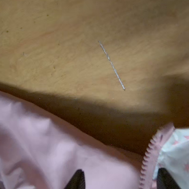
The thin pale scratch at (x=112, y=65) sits 16.1cm from the camera.
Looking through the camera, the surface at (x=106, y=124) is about 18.1cm away.
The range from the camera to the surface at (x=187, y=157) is 12.1cm.
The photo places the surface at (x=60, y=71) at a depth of 19.3cm.
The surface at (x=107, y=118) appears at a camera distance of 17.9cm.
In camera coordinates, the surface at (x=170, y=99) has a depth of 14.2cm.
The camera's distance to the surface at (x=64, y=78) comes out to 19.3cm.
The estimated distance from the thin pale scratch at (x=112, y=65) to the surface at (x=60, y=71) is 6.6cm.
